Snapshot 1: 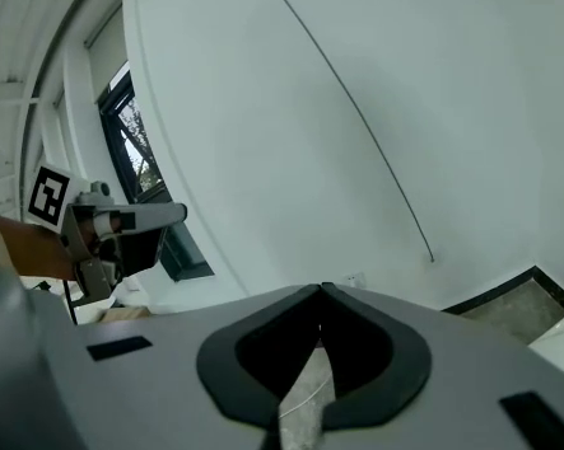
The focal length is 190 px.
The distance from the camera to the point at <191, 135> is 0.67 metres.
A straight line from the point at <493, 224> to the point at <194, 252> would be 1.75 metres long.
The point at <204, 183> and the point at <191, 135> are 0.19 metres apart.
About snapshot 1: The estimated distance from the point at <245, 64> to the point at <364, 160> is 0.51 metres.
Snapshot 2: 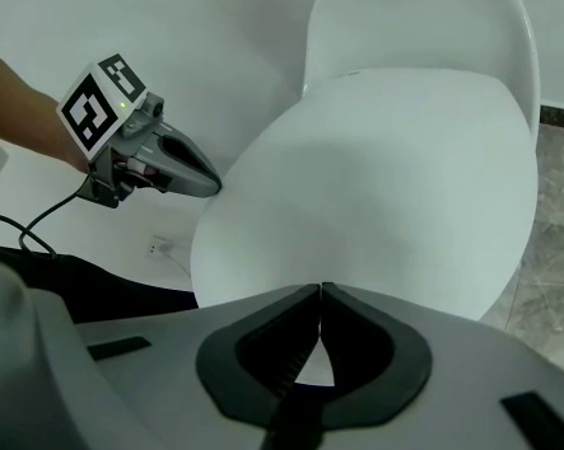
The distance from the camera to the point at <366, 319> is 0.07 metres.
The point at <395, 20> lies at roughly 0.16 metres from the camera.
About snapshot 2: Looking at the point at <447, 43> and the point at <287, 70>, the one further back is the point at <287, 70>.
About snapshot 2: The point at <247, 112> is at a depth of 0.72 metres.
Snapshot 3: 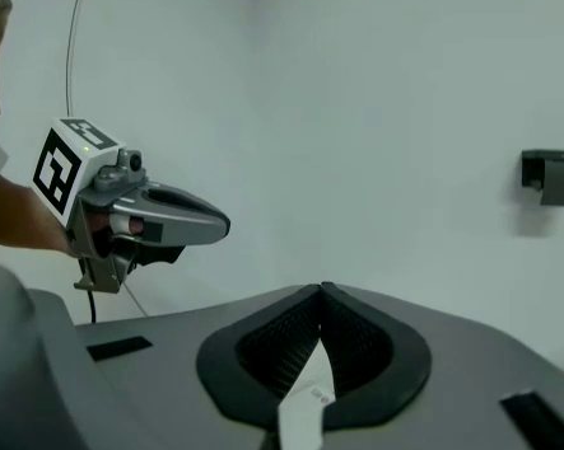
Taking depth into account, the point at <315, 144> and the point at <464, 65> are 0.57 metres apart.
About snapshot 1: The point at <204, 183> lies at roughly 0.74 metres from the camera.
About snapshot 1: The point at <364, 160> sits 0.53 metres from the camera.
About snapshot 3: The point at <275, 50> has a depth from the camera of 0.68 metres.
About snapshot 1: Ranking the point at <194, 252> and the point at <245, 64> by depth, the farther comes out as the point at <194, 252>.
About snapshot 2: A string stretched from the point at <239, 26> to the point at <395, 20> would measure 0.71 metres.
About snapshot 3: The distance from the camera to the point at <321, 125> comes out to 0.64 metres.
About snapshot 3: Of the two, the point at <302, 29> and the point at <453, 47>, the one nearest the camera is the point at <453, 47>.
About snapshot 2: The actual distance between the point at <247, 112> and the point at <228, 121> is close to 0.10 metres.
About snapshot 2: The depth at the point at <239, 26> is 0.54 metres.
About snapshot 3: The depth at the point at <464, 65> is 0.25 metres.
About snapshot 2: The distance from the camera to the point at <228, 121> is 0.69 metres.
